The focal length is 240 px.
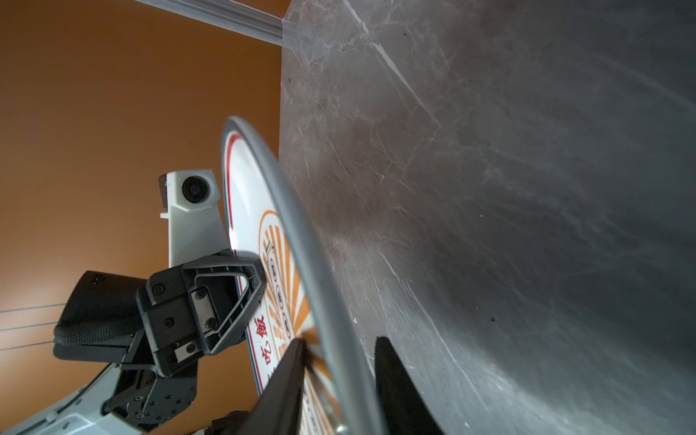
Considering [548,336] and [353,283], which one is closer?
[548,336]

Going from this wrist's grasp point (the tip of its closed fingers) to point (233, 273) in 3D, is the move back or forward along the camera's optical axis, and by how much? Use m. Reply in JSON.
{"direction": "forward", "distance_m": 0.069}

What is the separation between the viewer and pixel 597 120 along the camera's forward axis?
0.331 feet

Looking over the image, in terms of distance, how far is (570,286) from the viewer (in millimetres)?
108

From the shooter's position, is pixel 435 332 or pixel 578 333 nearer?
pixel 578 333

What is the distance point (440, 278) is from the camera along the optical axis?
0.171 metres

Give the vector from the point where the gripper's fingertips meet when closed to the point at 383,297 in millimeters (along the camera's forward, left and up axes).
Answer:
(134, -42, -26)

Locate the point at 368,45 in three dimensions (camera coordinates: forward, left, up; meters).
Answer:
(0.253, -0.030, 0.161)

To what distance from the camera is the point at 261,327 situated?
0.171 m

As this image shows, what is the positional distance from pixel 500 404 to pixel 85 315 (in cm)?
30.1

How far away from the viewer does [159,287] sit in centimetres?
17.1

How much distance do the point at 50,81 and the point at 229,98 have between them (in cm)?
31.3

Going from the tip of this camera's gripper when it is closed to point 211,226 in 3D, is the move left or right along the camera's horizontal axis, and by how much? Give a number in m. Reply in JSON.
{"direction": "left", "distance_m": 0.110}

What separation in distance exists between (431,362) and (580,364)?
9.0cm

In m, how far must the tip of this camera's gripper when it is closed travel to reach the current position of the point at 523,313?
0.099

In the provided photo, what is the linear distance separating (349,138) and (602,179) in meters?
0.223

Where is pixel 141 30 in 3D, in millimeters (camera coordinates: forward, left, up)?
(515, 420, 355)

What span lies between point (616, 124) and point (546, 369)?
0.344ft

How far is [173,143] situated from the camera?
0.557 m

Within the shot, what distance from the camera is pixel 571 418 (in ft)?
0.353

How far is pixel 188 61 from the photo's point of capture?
1.822 feet

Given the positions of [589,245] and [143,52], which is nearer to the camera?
[589,245]

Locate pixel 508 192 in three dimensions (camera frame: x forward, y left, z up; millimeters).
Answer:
(132, -91, 9)

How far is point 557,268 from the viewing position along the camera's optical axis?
4.42 inches

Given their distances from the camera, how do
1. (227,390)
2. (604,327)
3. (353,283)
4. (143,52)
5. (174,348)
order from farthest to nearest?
(227,390) → (143,52) → (353,283) → (174,348) → (604,327)

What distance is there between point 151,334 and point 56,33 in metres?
0.638

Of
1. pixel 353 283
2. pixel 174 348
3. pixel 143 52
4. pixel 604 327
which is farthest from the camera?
pixel 143 52
